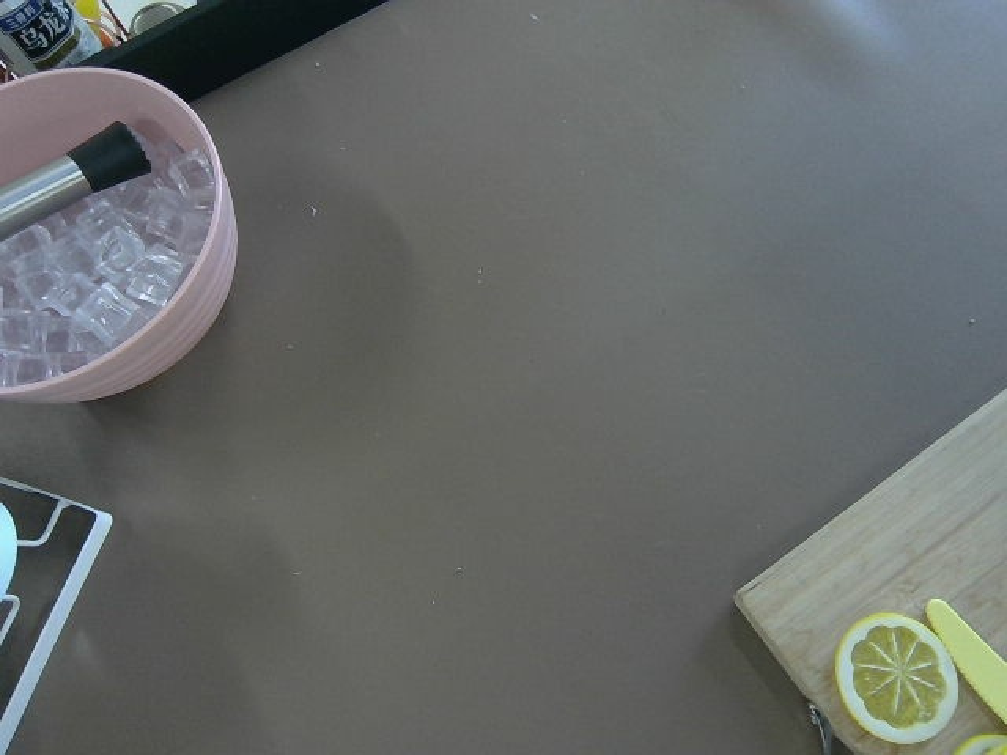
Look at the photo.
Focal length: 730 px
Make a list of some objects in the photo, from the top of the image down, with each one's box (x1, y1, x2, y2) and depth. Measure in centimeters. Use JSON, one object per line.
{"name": "black tray", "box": [82, 0, 384, 101], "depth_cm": 50.8}
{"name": "pink bucket", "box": [0, 68, 236, 403], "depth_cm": 43.2}
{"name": "silver muddler", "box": [0, 121, 151, 241], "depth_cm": 41.6}
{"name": "clear ice cube", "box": [167, 149, 216, 209], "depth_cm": 42.6}
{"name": "clear ice cube", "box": [0, 225, 52, 261], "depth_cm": 41.4}
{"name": "clear ice cube", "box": [96, 226, 145, 283], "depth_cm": 41.1}
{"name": "clear ice cube", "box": [46, 233, 96, 275], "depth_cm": 41.1}
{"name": "clear ice cube", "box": [126, 255, 183, 307], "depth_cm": 39.3}
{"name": "clear ice cube", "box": [14, 269, 61, 310], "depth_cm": 40.5}
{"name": "clear ice cube", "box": [42, 274, 98, 316], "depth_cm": 40.1}
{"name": "clear ice cube", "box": [74, 283, 138, 348], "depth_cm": 39.0}
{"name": "clear ice cube", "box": [0, 310, 49, 352], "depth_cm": 39.7}
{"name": "clear ice cube", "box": [47, 351, 90, 378], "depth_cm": 38.9}
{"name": "clear ice cube", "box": [13, 354, 50, 385], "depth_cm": 38.6}
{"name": "wooden cutting board", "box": [735, 392, 1007, 755], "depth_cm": 37.8}
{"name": "light blue plate", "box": [0, 503, 17, 596], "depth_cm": 33.4}
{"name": "yellow knife", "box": [925, 599, 1007, 722], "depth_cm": 34.9}
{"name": "lemon slice", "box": [835, 613, 958, 744], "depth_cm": 35.0}

